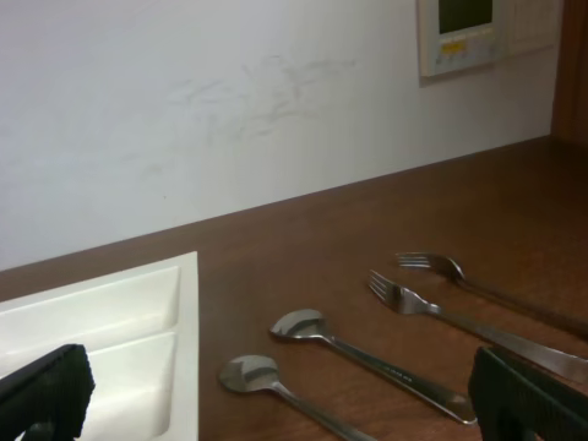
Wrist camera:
**Question:** Give me the depth of the fork near x=575, y=368.
**Answer:** roughly 27.5 cm

**Question:** Is the gripper to the left of the fork near x=575, y=368 in the image?
**Answer:** yep

**Question:** Estimate the vertical offset, in the tool frame, from the end-effector axis to the fork near x=575, y=368.
**Answer:** down 13.8 cm

